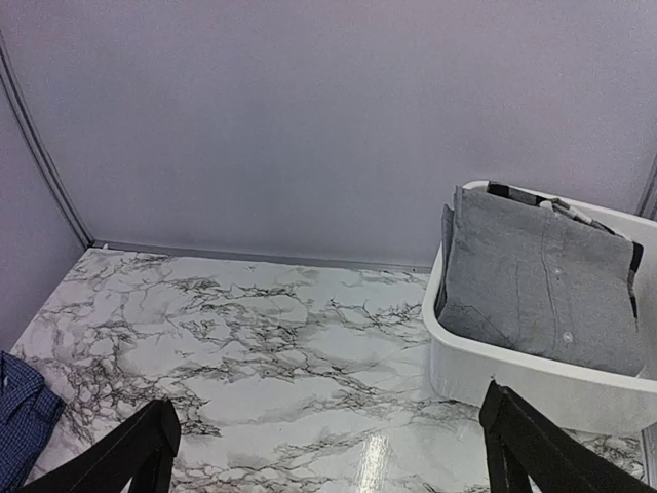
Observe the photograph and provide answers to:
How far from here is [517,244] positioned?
1.195 feet

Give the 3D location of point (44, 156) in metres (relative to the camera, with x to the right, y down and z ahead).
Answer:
(-0.654, -0.207, 0.646)

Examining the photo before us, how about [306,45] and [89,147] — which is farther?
[89,147]

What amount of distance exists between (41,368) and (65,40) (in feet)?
1.979

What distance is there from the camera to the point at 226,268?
642 millimetres

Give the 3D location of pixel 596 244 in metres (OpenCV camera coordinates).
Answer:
(0.352, 0.001, 0.355)

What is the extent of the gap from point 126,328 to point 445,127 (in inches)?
23.73

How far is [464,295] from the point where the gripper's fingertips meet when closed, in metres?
0.247

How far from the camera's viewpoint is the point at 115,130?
0.558 m

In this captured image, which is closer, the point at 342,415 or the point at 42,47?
the point at 342,415

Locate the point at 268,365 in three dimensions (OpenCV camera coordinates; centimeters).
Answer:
(-7.2, 16.9, 47.4)

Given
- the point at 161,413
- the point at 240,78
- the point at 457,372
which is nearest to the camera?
the point at 161,413

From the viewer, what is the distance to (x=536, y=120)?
0.383 m

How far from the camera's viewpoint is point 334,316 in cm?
52.8

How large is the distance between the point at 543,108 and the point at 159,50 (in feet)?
1.795

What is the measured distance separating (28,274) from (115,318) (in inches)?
12.69

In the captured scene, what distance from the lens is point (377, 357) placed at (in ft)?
1.517

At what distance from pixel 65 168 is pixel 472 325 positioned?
0.851 meters

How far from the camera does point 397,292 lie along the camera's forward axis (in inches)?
21.53

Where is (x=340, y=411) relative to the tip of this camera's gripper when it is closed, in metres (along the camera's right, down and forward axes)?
(0.024, 0.157, 0.316)

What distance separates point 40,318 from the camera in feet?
1.943

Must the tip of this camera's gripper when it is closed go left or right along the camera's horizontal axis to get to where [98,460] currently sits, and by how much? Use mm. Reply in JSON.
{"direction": "left", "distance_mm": 50}

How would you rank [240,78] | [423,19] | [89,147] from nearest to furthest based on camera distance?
[423,19] < [240,78] < [89,147]

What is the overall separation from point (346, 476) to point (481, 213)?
1.126 feet

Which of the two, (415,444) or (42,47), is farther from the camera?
(42,47)

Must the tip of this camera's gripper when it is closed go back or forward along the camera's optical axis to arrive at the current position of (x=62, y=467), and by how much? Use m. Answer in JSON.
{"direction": "back", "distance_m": 0.041}

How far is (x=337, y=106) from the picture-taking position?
44.7 centimetres
